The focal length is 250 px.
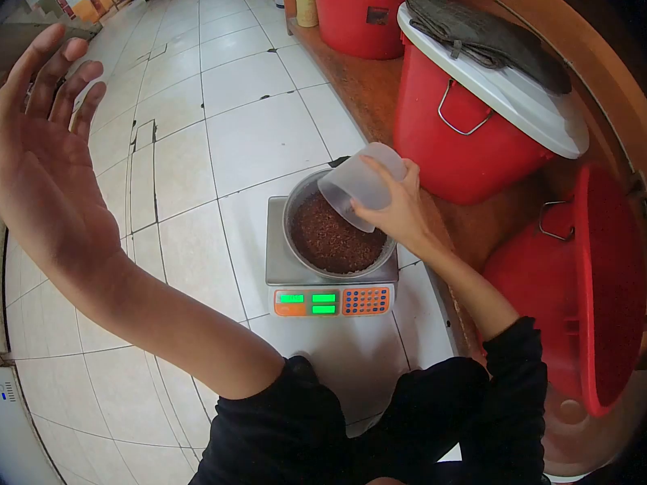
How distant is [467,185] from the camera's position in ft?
1.77

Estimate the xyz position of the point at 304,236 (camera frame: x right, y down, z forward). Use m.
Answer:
(-0.042, -0.012, 0.542)

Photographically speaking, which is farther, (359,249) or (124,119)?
(124,119)

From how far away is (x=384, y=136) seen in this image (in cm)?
72.5

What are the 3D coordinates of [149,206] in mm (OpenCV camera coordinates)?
(-634, -134, 749)

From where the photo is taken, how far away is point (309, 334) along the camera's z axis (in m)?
0.65

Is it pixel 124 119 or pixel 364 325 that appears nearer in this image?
pixel 364 325

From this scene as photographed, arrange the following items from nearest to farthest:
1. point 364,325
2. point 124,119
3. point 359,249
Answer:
point 359,249
point 364,325
point 124,119

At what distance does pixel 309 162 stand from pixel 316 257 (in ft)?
1.32

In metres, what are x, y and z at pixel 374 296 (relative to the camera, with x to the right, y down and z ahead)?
(0.133, 0.138, 0.628)

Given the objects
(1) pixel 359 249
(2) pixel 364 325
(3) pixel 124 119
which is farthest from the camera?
(3) pixel 124 119

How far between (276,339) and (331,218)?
374 millimetres

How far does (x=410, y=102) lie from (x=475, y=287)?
1.453ft

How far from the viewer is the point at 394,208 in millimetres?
341

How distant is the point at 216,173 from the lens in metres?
0.78

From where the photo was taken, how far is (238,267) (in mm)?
707

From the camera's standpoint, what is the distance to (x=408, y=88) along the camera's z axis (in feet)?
1.57

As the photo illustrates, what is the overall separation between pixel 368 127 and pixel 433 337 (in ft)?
2.26

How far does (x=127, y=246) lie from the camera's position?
0.70 metres

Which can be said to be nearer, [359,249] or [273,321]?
[359,249]

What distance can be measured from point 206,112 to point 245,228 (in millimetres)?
582

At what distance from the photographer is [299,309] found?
626 mm

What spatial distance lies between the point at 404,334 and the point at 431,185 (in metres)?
0.43
